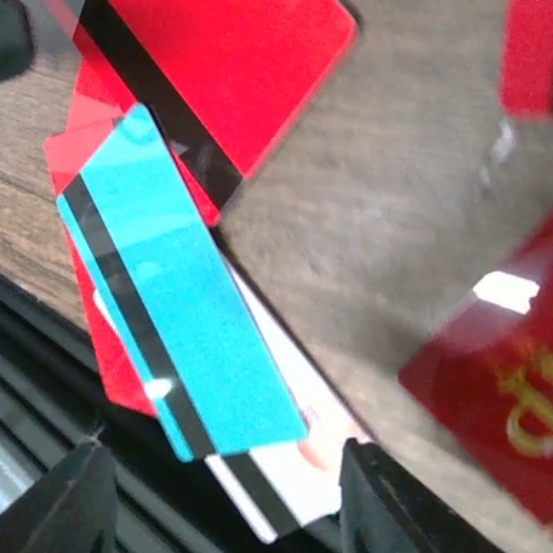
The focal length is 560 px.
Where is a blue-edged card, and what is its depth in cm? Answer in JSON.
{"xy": [213, 382], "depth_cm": 14.2}
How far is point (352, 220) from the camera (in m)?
0.10
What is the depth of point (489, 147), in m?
0.08
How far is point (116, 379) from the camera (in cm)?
17.9
